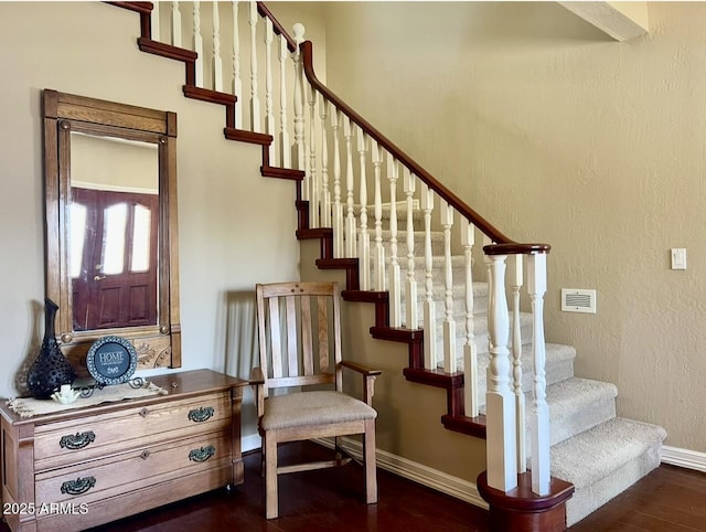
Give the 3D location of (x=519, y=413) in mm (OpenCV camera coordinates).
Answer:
(676, 600, 2035)

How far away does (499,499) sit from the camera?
194 cm

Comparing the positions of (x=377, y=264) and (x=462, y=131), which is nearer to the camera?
(x=377, y=264)

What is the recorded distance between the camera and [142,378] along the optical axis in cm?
257

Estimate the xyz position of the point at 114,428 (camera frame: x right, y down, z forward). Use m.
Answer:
(-1.01, 0.69, 2.11)

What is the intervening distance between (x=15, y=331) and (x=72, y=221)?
555 mm

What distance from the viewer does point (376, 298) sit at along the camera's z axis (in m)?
2.75

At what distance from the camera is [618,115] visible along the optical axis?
2.82 metres

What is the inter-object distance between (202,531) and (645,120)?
118 inches

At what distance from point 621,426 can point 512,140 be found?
185 cm

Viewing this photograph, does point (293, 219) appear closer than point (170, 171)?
No

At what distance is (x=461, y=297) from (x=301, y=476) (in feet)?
4.43

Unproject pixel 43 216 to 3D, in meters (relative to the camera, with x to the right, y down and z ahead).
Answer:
(-1.44, -0.23, 2.33)

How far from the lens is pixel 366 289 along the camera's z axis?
286 centimetres

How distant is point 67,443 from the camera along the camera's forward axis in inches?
78.8

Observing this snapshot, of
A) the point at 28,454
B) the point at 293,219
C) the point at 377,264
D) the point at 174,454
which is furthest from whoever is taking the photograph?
the point at 293,219

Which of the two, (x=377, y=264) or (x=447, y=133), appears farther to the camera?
(x=447, y=133)

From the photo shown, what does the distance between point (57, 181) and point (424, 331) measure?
189cm

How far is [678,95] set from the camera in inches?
103

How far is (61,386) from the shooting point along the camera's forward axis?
85.7 inches

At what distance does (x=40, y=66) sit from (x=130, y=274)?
3.45ft

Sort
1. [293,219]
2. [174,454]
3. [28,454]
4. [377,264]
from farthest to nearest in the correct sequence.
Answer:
[293,219]
[377,264]
[174,454]
[28,454]

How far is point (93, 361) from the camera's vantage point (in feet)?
7.45
